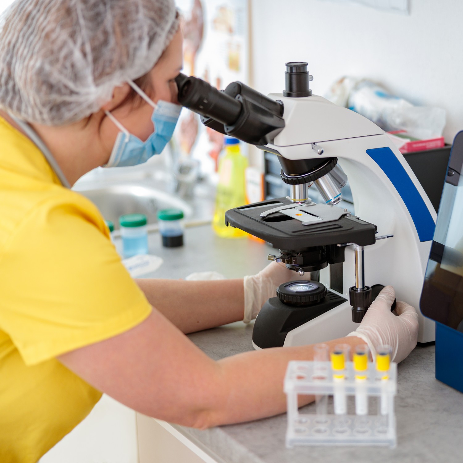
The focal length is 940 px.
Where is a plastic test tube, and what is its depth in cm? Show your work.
Position in the image: (361, 378)
Edge pixels: (361, 345), (361, 414)
Size in pixels = 414 - 345 = 69 px
Actual size ≈ 7.5 cm
Distance from the camera = focal length * actual size / size in pixels = 940 * 7.5 / 69 = 102.2 cm
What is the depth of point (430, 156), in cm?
147.3
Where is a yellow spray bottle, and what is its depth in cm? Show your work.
Position in the image: (229, 188)
Edge pixels: (225, 237), (234, 139)
Size in pixels = sqrt((234 - 225)^2 + (237 - 139)^2) = 98 px
Actual size ≈ 20.5 cm
Distance from the camera = focal length * actual size / size in pixels = 940 * 20.5 / 98 = 196.6 cm
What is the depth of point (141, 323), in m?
1.01
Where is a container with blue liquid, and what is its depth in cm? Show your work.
Position in the image: (134, 235)
Edge pixels: (133, 214), (135, 255)
Size in pixels = sqrt((135 - 133)^2 + (255 - 214)^2) = 41 px
Actual size ≈ 7.8 cm
Distance from the camera = focal length * actual size / size in pixels = 940 * 7.8 / 41 = 178.8 cm
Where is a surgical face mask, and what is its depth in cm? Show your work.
Position in the image: (153, 143)
Edge pixels: (114, 166), (173, 103)
Size in pixels = sqrt((173 - 114)^2 + (166 - 103)^2) = 86 px
Actual size ≈ 10.5 cm
Distance from the camera = focal length * actual size / size in pixels = 940 * 10.5 / 86 = 114.8 cm
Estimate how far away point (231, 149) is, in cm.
194.0
